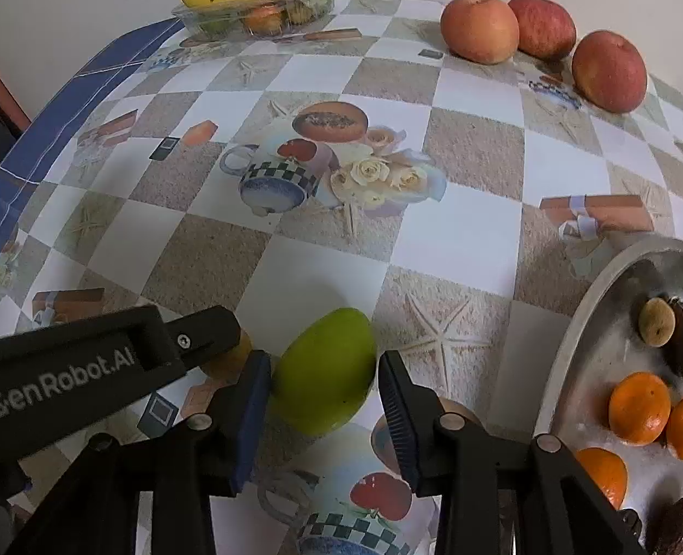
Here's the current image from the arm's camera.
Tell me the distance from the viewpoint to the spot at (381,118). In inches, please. 7.9 inches
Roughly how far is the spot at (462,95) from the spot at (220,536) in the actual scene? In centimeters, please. 30.1 centimeters
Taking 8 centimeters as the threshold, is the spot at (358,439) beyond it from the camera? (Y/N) Y
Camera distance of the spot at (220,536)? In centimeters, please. 11.3 centimeters
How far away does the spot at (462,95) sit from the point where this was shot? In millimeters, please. 202 millimeters
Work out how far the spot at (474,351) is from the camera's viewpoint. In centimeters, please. 14.1 centimeters
